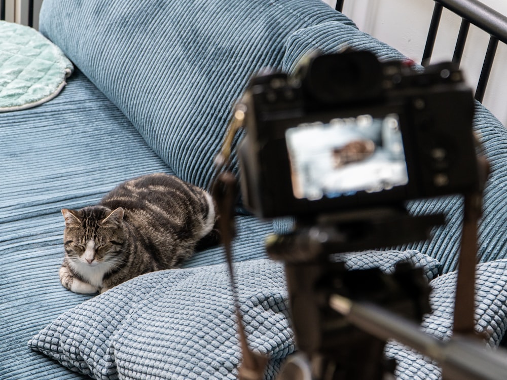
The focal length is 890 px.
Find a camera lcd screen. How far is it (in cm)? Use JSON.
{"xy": [346, 157], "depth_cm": 49.9}
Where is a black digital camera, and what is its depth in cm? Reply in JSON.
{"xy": [356, 136], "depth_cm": 49.8}
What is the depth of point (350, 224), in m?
0.49
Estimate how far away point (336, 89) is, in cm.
49.1
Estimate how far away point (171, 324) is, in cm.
71.4
